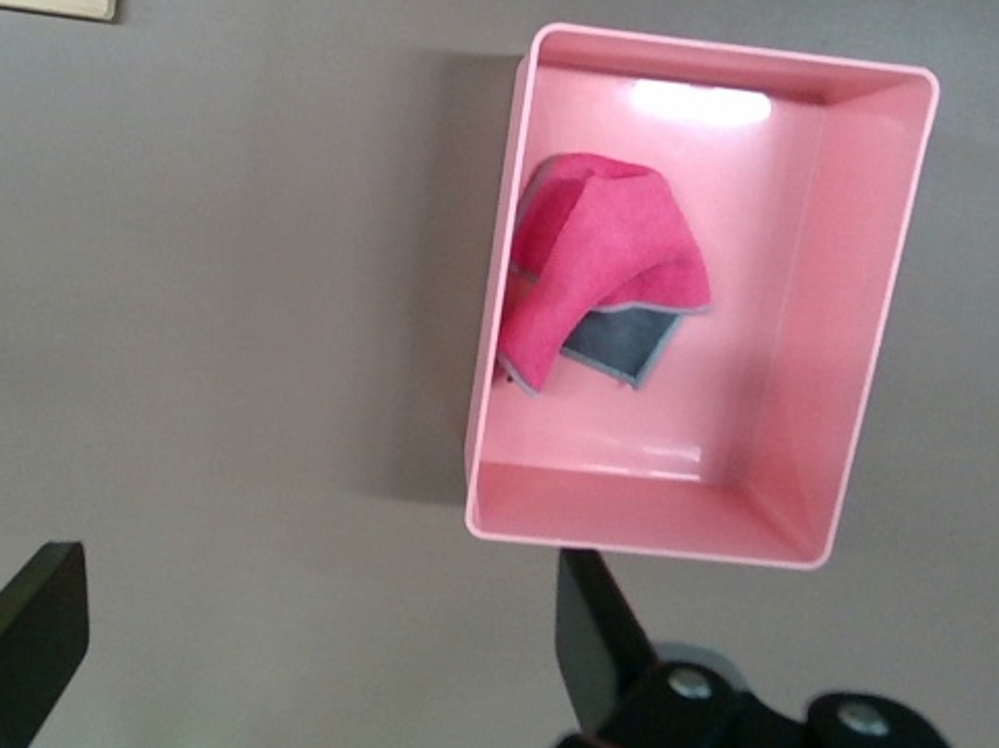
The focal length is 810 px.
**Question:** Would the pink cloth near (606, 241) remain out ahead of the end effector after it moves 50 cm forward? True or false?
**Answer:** false

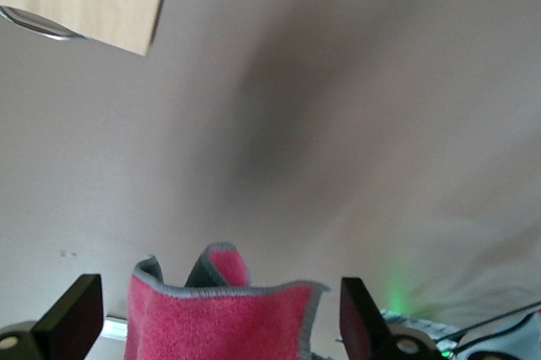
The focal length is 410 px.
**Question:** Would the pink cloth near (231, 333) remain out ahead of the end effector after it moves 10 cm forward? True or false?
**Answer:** false

